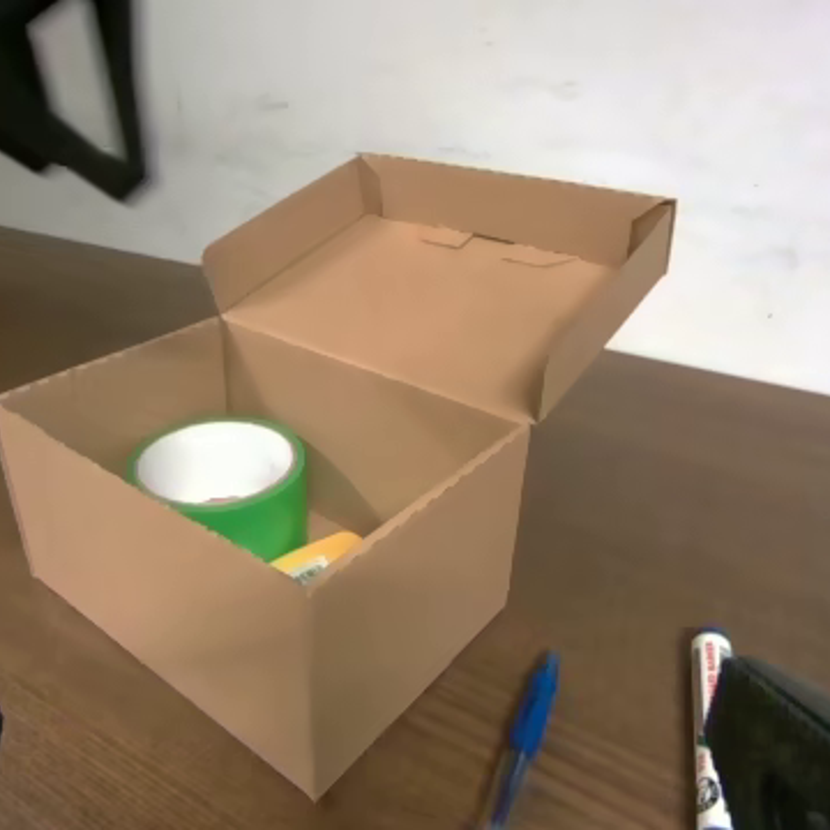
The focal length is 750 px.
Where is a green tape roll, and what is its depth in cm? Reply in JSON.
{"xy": [252, 512], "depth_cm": 34.7}
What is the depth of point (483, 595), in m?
0.327
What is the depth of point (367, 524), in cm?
40.3
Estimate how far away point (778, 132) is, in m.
0.494
